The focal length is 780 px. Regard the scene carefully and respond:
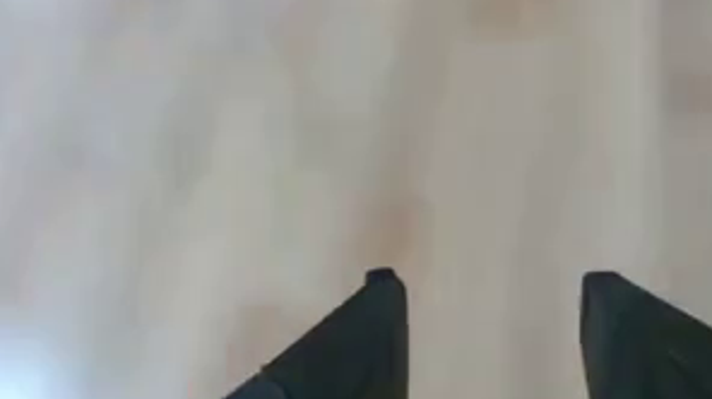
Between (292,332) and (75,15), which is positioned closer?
(292,332)

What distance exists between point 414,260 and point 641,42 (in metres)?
0.126

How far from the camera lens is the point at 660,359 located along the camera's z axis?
0.251ft

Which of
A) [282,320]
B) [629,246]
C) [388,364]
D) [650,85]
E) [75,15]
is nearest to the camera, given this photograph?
[388,364]

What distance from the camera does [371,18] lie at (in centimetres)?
36.6

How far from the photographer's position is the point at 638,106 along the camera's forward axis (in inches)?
11.39

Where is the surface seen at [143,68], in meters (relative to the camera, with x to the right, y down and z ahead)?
(-0.110, -0.069, 0.415)

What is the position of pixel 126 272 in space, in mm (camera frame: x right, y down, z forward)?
(-101, 32, 357)

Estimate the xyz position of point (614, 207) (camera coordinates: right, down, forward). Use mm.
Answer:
(94, 3, 276)

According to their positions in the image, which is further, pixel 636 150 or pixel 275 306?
pixel 275 306

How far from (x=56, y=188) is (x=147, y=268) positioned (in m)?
0.082

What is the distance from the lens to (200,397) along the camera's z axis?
1.024 feet

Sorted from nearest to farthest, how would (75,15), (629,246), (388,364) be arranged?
(388,364)
(629,246)
(75,15)

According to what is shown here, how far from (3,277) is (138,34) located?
0.142 meters

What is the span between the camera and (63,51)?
17.64 inches

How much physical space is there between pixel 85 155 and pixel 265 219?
0.394ft

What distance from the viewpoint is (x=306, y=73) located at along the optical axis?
367 mm

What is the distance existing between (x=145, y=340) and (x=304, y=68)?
0.140 metres

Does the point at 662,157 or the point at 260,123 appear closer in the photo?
the point at 662,157

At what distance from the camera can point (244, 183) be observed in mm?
352

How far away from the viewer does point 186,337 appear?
1.075 ft

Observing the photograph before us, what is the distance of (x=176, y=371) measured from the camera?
0.322 m

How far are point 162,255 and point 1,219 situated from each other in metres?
0.107
